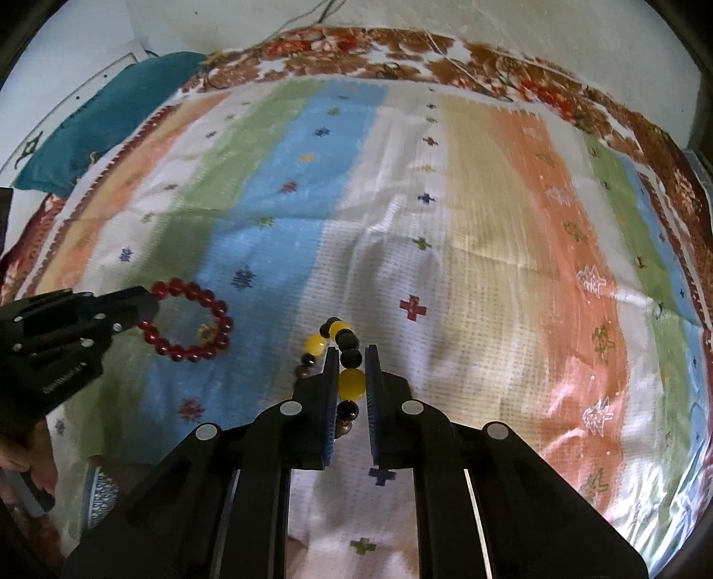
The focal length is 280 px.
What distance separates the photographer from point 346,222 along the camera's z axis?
0.24 m

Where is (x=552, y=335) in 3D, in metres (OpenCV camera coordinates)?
(0.160, 0.036, 0.179)

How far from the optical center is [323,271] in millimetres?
216

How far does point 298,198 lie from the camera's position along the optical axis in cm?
26.0

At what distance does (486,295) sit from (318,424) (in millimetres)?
171

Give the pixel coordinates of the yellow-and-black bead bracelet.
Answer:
[343,348]

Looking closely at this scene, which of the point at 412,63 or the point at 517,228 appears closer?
the point at 517,228

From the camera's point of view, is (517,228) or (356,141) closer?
(517,228)

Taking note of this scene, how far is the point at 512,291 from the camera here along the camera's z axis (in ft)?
0.65

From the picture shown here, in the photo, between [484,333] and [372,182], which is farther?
[372,182]

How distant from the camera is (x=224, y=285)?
0.715 feet

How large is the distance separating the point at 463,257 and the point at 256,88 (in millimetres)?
555

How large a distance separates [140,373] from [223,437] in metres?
0.19

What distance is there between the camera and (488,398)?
163 millimetres

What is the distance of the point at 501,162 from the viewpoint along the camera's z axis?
282mm

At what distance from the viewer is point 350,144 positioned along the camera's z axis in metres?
0.30

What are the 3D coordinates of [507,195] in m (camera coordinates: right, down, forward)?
(0.164, -0.103, 0.250)

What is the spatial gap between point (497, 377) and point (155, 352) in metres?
0.27
